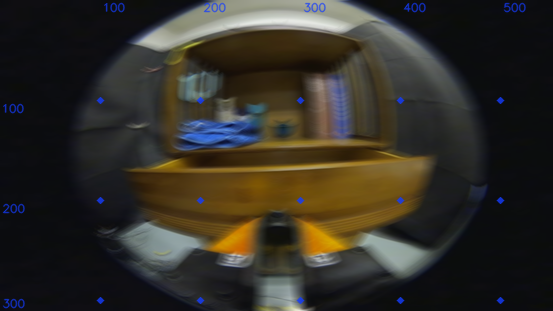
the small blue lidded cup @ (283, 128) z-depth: 19 inches
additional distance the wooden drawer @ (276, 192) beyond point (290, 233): 1 inch
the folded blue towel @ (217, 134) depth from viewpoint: 11 inches
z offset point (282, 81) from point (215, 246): 18 inches
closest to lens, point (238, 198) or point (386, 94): Point (238, 198)
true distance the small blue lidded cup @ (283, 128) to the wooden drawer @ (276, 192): 15 inches
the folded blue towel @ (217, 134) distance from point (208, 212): 8 inches
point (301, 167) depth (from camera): 6 inches
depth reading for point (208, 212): 6 inches
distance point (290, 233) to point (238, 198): 3 inches
